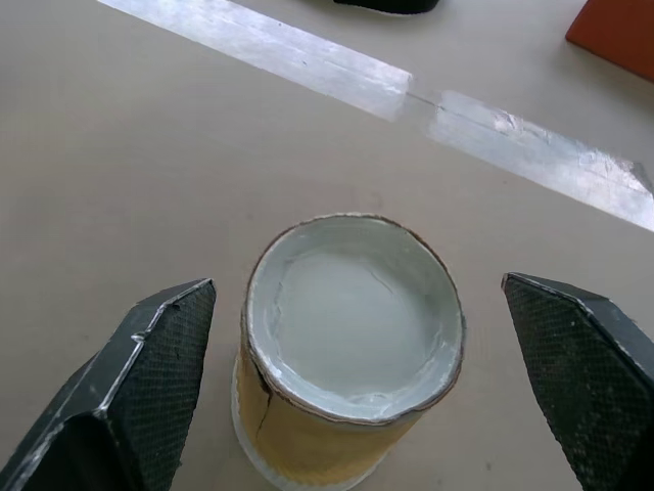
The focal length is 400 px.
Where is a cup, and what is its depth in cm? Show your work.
Location: (347, 338)
Edges: (241, 339), (458, 373)
Span in pixels = sqrt((458 - 241)^2 + (373 - 339)^2) = 220 px
Real span: about 4.8 cm
Distance from the camera = focal length * real span / span in pixels = 400 * 4.8 / 220 = 8.7 cm
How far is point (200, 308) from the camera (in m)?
0.09
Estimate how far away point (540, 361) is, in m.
0.09
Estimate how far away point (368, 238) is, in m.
0.10
